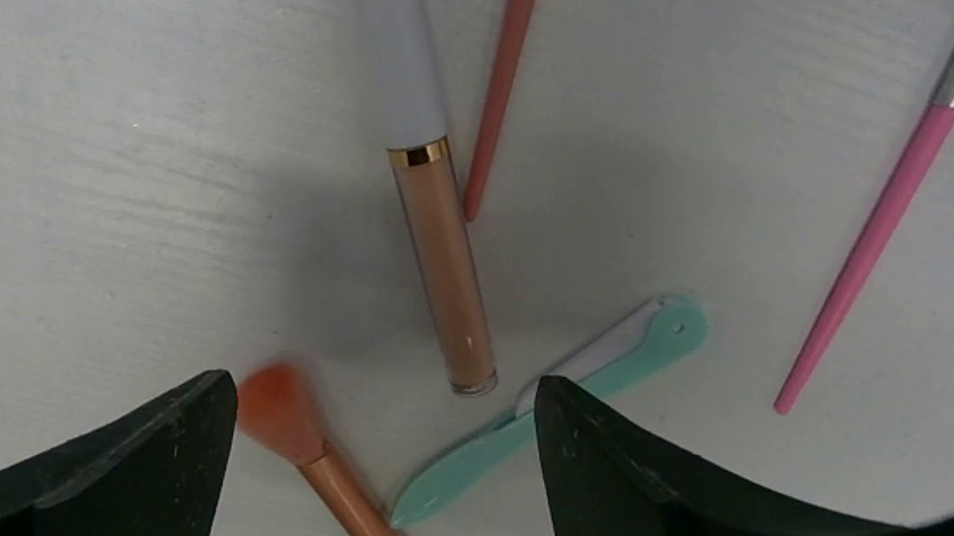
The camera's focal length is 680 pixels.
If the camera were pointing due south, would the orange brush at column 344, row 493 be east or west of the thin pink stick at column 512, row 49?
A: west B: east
B
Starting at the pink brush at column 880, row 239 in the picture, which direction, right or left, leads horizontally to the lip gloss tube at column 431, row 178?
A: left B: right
A
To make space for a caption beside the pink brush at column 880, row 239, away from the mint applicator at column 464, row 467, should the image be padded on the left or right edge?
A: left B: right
B
